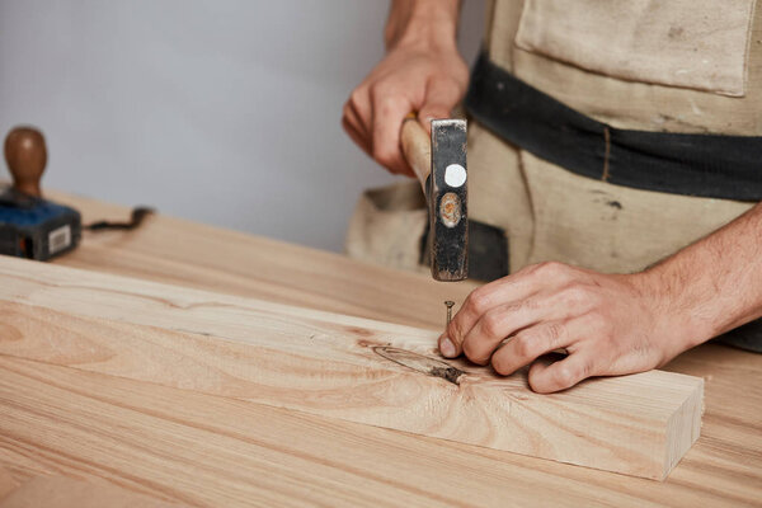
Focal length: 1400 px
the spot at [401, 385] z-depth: 98.3 centimetres
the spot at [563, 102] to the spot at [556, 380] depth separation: 28.9 centimetres
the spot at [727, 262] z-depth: 104.8 centimetres
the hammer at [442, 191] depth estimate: 95.4 centimetres
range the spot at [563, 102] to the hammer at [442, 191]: 33.0 centimetres
